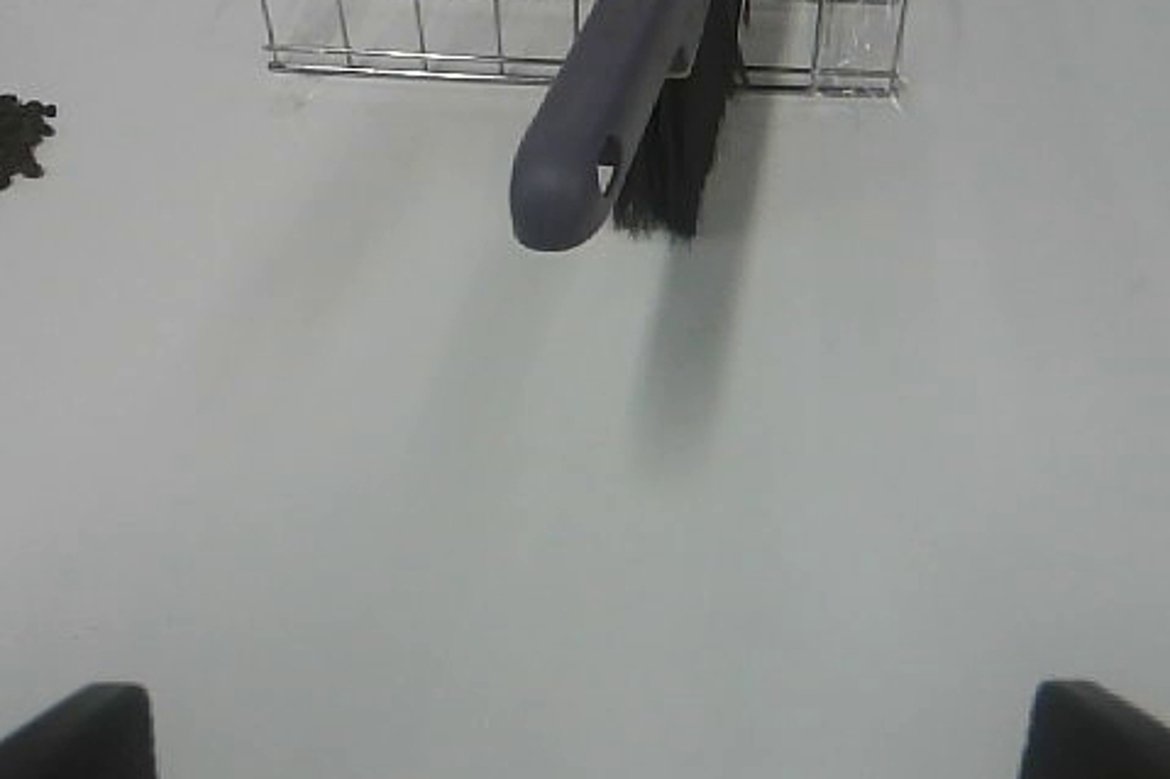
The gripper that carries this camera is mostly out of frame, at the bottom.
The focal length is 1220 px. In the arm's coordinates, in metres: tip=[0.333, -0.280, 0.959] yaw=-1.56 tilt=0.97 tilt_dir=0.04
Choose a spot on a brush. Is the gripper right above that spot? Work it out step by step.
Brush: at (636, 67)
Spot straight below the gripper: below the picture
Offset right in the picture ≈ 0.015 m
Offset up in the picture ≈ 0.263 m
Picture right, in the arm's axes = (cos(yaw), sin(yaw)) = (cos(-1.56), sin(-1.56)) = (0.011, -1.000)
Picture up, in the arm's axes = (-sin(yaw), cos(yaw)) = (1.000, 0.011)
Move = offset right × picture right + offset up × picture up = 0.015 × (0.011, -1.000) + 0.263 × (1.000, 0.011) = (0.263, -0.012) m
Goal = tip + move = (0.333, -0.280) + (0.263, -0.012) = (0.596, -0.292) m
Length of the move = √(0.263² + (-0.012)²) = 0.263 m
Lined up (within 0.02 m)? 0.263 ≥ 0.02, so no
